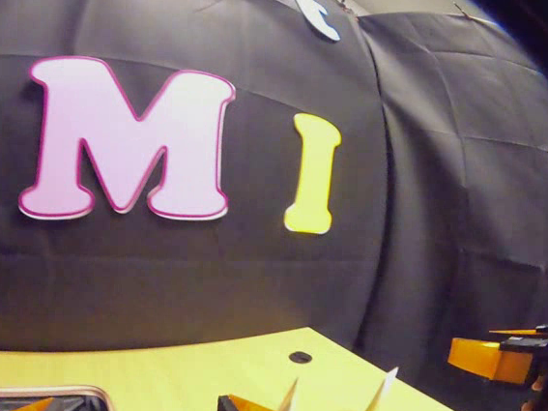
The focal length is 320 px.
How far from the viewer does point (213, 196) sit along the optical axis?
1.817 ft

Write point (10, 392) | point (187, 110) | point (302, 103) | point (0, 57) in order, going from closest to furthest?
1. point (10, 392)
2. point (0, 57)
3. point (187, 110)
4. point (302, 103)

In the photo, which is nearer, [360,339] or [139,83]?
[139,83]

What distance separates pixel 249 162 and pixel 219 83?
0.19 metres

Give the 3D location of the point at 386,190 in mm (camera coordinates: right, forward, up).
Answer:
(373, 967, 66)

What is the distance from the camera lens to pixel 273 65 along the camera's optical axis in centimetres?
65.2

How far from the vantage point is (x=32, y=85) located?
1.122 ft

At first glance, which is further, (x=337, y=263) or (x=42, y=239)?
(x=337, y=263)

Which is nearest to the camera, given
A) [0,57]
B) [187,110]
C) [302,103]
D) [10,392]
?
[10,392]

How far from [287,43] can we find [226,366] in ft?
2.80

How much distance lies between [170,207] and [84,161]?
169 millimetres

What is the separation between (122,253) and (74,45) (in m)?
0.42

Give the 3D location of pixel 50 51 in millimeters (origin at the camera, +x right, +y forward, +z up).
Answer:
(-309, 353, 311)

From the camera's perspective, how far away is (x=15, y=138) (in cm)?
33.0

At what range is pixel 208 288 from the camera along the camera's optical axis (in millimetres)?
576

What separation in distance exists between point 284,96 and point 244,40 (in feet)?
0.54

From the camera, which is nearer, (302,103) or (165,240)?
(165,240)

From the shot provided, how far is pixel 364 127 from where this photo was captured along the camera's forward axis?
0.89m

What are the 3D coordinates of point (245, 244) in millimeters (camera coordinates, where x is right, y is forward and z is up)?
(-58, 616, -87)

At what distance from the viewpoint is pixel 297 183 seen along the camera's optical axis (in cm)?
69.9

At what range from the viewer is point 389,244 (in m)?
0.94

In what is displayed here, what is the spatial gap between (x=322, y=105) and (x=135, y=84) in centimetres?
46.7

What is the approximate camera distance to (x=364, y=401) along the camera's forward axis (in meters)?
0.52
